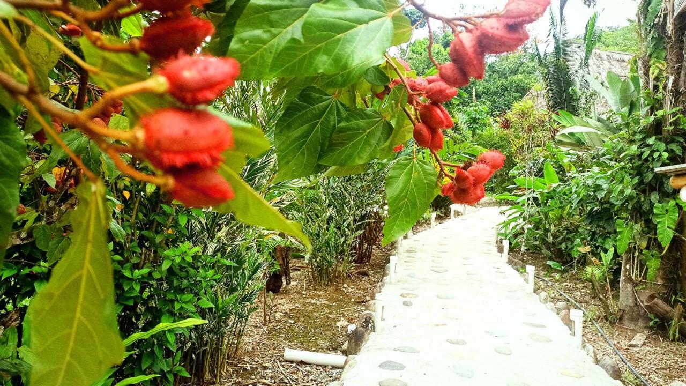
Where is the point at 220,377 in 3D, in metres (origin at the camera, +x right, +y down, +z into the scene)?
(-0.65, 0.98, 2.34)

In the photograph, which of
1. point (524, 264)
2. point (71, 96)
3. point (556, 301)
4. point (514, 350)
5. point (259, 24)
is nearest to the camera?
point (259, 24)

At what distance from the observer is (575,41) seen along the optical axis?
12.0 m

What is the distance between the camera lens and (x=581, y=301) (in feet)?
12.3

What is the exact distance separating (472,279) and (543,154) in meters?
2.70

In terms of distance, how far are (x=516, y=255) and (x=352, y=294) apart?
2.48 metres

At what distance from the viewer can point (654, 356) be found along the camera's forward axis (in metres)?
2.79

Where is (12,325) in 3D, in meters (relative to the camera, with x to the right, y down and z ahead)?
(-0.98, 0.39, 1.30)

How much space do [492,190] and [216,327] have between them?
982 cm

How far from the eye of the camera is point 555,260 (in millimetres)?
4863

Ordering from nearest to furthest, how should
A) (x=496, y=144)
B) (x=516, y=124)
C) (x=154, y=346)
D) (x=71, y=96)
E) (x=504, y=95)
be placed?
(x=71, y=96), (x=154, y=346), (x=516, y=124), (x=496, y=144), (x=504, y=95)

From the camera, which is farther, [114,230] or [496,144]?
[496,144]

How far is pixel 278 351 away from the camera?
9.21ft

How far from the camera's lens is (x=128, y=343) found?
131 centimetres

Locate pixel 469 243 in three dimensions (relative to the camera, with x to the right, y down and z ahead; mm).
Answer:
(1754, 696, 6121)

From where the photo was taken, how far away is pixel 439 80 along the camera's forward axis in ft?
1.22

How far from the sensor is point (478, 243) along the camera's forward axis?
6152mm

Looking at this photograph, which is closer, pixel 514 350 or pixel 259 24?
pixel 259 24

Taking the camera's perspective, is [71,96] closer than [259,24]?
No

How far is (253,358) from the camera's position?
106 inches

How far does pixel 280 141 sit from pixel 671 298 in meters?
3.63

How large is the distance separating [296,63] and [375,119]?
0.16 metres

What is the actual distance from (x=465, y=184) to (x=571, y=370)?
8.15 feet
